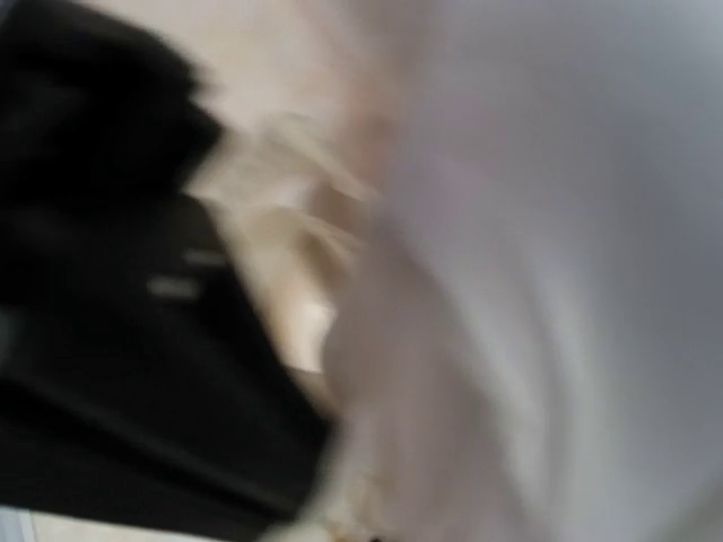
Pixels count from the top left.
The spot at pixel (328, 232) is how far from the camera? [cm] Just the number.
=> 19.1
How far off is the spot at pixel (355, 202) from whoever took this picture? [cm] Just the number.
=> 18.8
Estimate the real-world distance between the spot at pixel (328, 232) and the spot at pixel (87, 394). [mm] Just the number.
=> 121
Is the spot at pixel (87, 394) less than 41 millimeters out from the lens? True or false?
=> false
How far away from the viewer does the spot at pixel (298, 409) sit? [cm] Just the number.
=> 11.6
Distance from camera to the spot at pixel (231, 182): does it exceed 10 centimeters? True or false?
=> true
